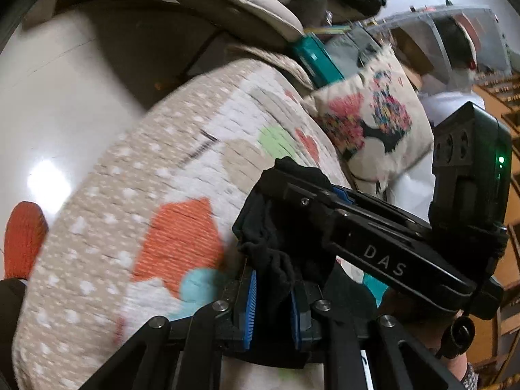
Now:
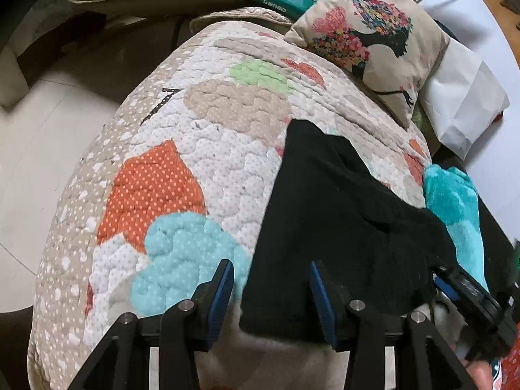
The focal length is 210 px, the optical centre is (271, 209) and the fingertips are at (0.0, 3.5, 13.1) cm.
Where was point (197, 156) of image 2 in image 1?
[226, 222]
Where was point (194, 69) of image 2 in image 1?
[231, 119]
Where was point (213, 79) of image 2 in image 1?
[246, 140]
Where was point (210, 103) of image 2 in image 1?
[241, 168]
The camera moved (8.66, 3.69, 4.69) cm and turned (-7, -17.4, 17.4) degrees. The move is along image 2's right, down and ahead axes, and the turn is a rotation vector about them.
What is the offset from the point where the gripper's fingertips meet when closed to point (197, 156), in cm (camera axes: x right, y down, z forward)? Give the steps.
In image 1: (226, 222)
Lens distortion: small
Without the rotation = (226, 222) rotated by (7, 17.4, -17.4) degrees = (292, 200)
Shift in x = 292 - 197 = 95 px
Pixels from centre = 292 - 271 = 21 px
Depth = (focal length × move right - pixels from centre × move ahead) / shift = (210 × 8.66 - 21 × 4.69) / 95 = (1818.6 - 98.49) / 95 = 1720.11 / 95 = 18.1 cm
Right of the camera ≈ -6.9 cm
Down from the camera ≈ -4.8 cm
Offset = (right, down, depth) - fingertips = (-6.9, -4.8, 18.1) - (0.0, 3.5, 13.1) = (-6.9, -8.3, 5.0) cm
Is that point where the fingertips would close? no
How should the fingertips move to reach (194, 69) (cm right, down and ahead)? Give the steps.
In image 1: (231, 119)
Lens distortion: too large to triangulate
Depth ≈ 21.8 cm
Right of the camera ≈ -10.2 cm
Down from the camera ≈ -18.3 cm
Offset = (right, down, depth) - fingertips = (-10.2, -18.3, 21.8) - (0.0, 3.5, 13.1) = (-10.2, -21.8, 8.7) cm
Is that point where the fingertips would close? no
